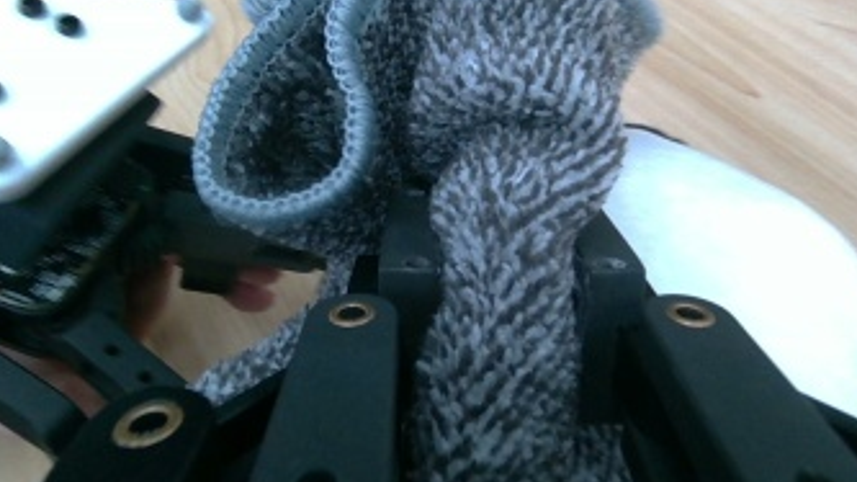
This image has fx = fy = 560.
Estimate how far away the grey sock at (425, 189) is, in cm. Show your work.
Real span ≈ 6.3 cm
Edge pixels: (197, 178), (604, 198)
Apparent span = √((604 − 197)² + (198 − 178)²) = 407 px
Depth = focal length × real span ÷ apparent span = 560 × 6.3 ÷ 407 = 8.7 cm
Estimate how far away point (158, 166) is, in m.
0.161
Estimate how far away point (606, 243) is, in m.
0.079
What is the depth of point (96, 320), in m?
0.133
